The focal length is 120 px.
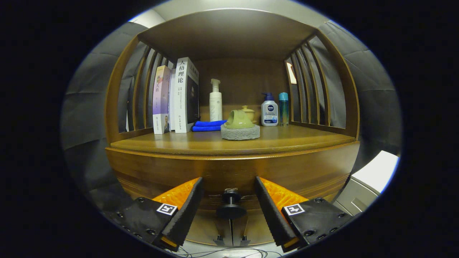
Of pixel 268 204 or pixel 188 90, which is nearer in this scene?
pixel 268 204

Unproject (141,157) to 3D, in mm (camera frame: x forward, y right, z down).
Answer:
(135, -137, 42)

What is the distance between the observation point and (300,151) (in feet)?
0.470

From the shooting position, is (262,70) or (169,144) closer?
(169,144)

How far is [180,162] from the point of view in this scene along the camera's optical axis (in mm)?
136

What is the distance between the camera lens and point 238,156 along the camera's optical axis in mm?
141

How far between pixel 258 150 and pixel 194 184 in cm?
9.2

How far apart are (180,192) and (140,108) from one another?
320 mm

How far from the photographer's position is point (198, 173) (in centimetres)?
13.9

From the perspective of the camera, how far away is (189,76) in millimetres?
308

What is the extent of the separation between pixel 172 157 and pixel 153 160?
34mm

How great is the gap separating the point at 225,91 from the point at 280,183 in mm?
444

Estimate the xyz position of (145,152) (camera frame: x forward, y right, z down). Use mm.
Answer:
(145, -135, 33)

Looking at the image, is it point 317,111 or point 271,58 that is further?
point 271,58

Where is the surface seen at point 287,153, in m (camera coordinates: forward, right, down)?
(0.141, 0.073, 0.030)

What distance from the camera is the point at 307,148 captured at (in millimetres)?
146

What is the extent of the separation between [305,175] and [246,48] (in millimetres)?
516

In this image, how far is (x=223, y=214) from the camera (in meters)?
0.107

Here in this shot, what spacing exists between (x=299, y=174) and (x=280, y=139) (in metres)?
0.077

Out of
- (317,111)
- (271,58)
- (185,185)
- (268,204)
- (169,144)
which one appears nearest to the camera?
(268,204)

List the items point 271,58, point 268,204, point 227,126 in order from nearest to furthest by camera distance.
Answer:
point 268,204 → point 227,126 → point 271,58

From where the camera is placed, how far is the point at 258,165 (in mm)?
138

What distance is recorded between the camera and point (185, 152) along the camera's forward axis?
0.147 m
